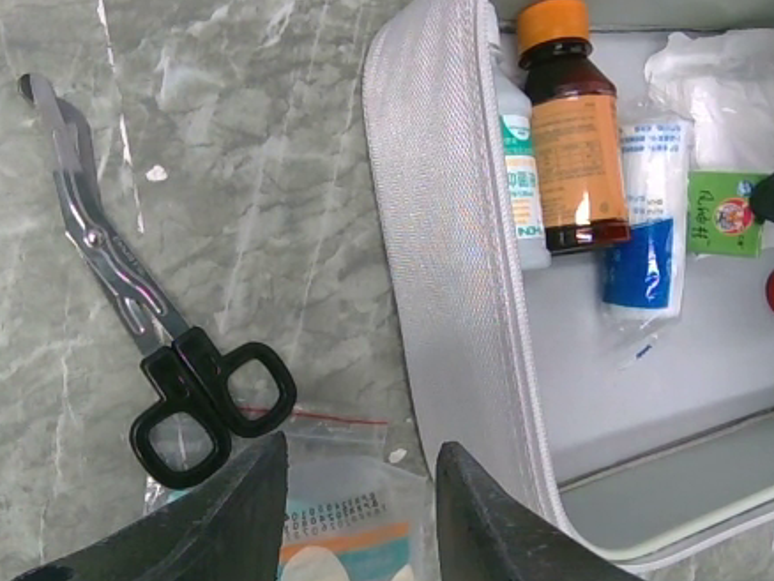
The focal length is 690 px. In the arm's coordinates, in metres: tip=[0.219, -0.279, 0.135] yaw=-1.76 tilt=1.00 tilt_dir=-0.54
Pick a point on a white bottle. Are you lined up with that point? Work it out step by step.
White bottle: pixel (515, 106)
Where the gripper would land if lowered straight down: (223, 425)
Error right in the image ≈ 0.090 m
Error up in the image ≈ 0.117 m
Image right, in the arm's axes = (cos(yaw), sin(yaw)) = (cos(-1.76), sin(-1.76)) = (-0.188, -0.982)
Image up, in the arm's axes = (-sin(yaw), cos(yaw)) = (0.982, -0.188)
Move = error right · image right + error up · image up = 0.090 · (-0.188, -0.982) + 0.117 · (0.982, -0.188) = (0.098, -0.110) m
Target = tip + move = (0.219, -0.279) + (0.098, -0.110) = (0.317, -0.389) m
Length of the move = √(0.098² + (-0.110)²) = 0.147 m
Lined up (within 0.02 m)? 0.147 ≥ 0.02, so no
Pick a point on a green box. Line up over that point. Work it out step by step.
Green box: pixel (727, 226)
Where the gripper would land if lowered straight down: (223, 425)
Error right in the image ≈ 0.198 m
Error up in the image ≈ 0.086 m
Image right, in the arm's axes = (cos(yaw), sin(yaw)) = (cos(-1.76), sin(-1.76)) = (-0.188, -0.982)
Image up, in the arm's axes = (-sin(yaw), cos(yaw)) = (0.982, -0.188)
Move = error right · image right + error up · image up = 0.198 · (-0.188, -0.982) + 0.086 · (0.982, -0.188) = (0.047, -0.211) m
Target = tip + move = (0.219, -0.279) + (0.047, -0.211) = (0.266, -0.490) m
Length of the move = √(0.047² + (-0.211)²) = 0.216 m
Lined up before the move (within 0.02 m)? 0.216 ≥ 0.02, so no
